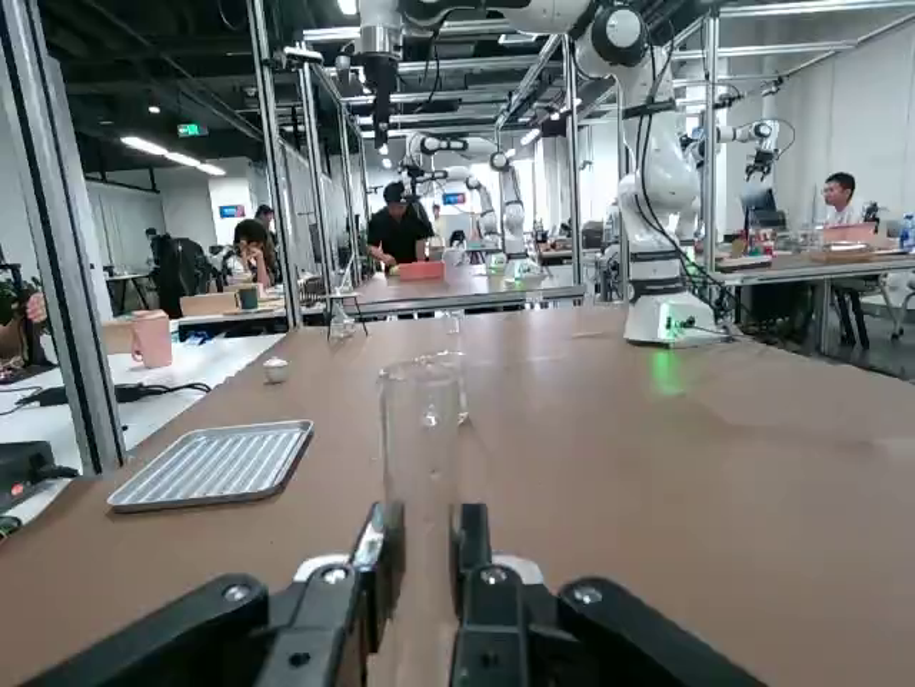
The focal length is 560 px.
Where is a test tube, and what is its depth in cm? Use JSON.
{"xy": [421, 392], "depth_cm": 13.0}
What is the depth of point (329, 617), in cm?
9.4
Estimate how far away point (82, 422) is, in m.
0.710
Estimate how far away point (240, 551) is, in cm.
52.3
